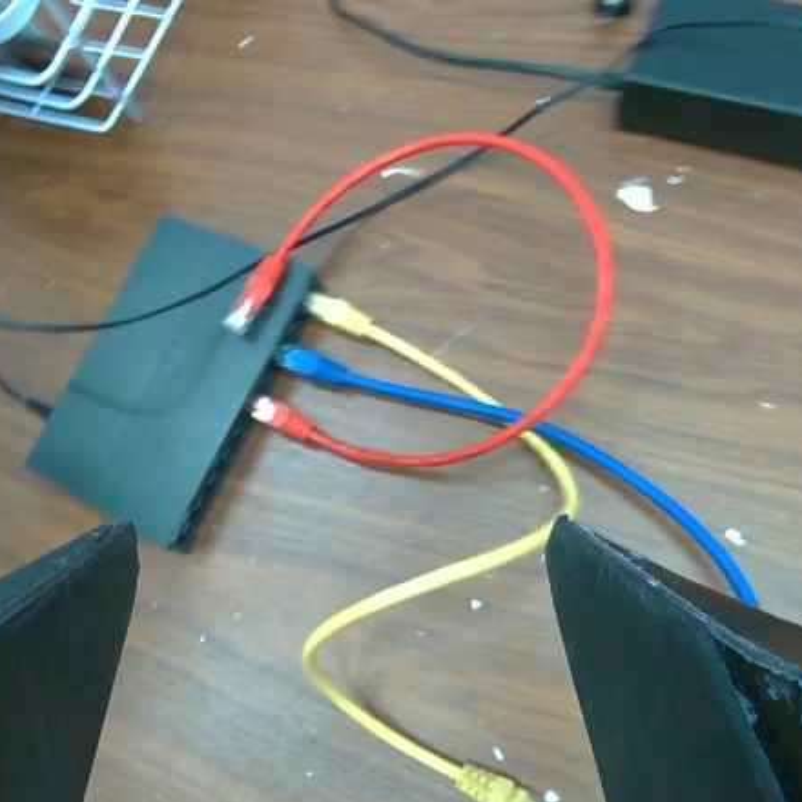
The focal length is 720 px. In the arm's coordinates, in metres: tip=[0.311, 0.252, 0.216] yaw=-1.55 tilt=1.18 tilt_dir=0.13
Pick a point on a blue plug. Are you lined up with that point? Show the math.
Blue plug: pixel (305, 361)
Where the gripper would land if lowered vertically: (452, 607)
Error right in the picture ≈ -0.066 m
Error up in the picture ≈ 0.120 m
Picture right, in the arm's axes = (cos(yaw), sin(yaw)) = (cos(-1.55), sin(-1.55)) = (0.021, -1.000)
Picture up, in the arm's axes = (-sin(yaw), cos(yaw)) = (1.000, 0.021)
Move = error right × picture right + error up × picture up = -0.066 × (0.021, -1.000) + 0.120 × (1.000, 0.021) = (0.119, 0.069) m
New position = tip + move = (0.311, 0.252) + (0.119, 0.069) = (0.430, 0.321) m
Distance to move = √(0.119² + 0.069²) = 0.138 m
Lined up (within 0.02 m)? 0.138 ≥ 0.02, so no
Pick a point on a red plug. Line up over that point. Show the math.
Red plug: pixel (277, 416)
Where the gripper would land if lowered vertically: (452, 607)
Error right in the picture ≈ -0.081 m
Error up in the picture ≈ 0.094 m
Picture right, in the arm's axes = (cos(yaw), sin(yaw)) = (cos(-1.55), sin(-1.55)) = (0.021, -1.000)
Picture up, in the arm's axes = (-sin(yaw), cos(yaw)) = (1.000, 0.021)
Move = error right × picture right + error up × picture up = -0.081 × (0.021, -1.000) + 0.094 × (1.000, 0.021) = (0.092, 0.083) m
New position = tip + move = (0.311, 0.252) + (0.092, 0.083) = (0.403, 0.335) m
Distance to move = √(0.092² + 0.083²) = 0.124 m
Already lined up (within 0.02 m)? 0.124 ≥ 0.02, so no
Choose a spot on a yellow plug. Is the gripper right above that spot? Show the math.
Yellow plug: pixel (332, 314)
Where the gripper would land if lowered vertically: (452, 607)
Error right in the picture ≈ -0.052 m
Error up in the picture ≈ 0.145 m
Picture right, in the arm's axes = (cos(yaw), sin(yaw)) = (cos(-1.55), sin(-1.55)) = (0.021, -1.000)
Picture up, in the arm's axes = (-sin(yaw), cos(yaw)) = (1.000, 0.021)
Move = error right × picture right + error up × picture up = -0.052 × (0.021, -1.000) + 0.145 × (1.000, 0.021) = (0.144, 0.055) m
New position = tip + move = (0.311, 0.252) + (0.144, 0.055) = (0.455, 0.307) m
Distance to move = √(0.144² + 0.055²) = 0.154 m
Lined up (within 0.02 m)? 0.154 ≥ 0.02, so no
